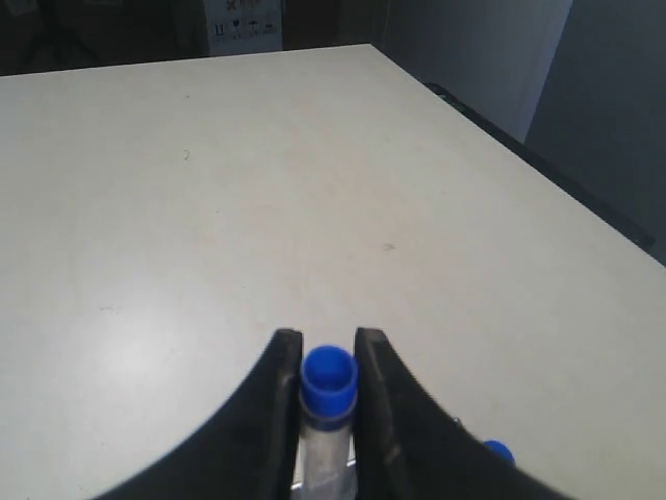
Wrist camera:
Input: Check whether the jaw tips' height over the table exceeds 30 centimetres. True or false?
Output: false
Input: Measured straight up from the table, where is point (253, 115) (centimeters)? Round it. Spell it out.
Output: zero centimetres
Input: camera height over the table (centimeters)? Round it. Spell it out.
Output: twenty-six centimetres
